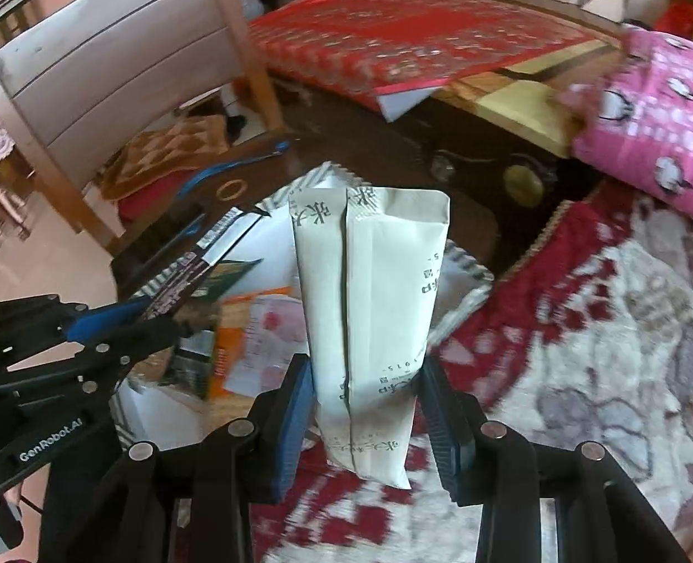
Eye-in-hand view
Point to a white snack pouch.
Answer:
(369, 303)
Tell me how far it is between the spot at (472, 129) and the spot at (348, 360). Answer in m.
Answer:
approximately 0.55 m
Where along the depth axis is the floral red-and-cream blanket @ (619, 336), counting from the camera in m?
Answer:
approximately 0.23 m
Find the depth of the spot at (151, 235). Answer in m.
Answer:
approximately 0.41 m
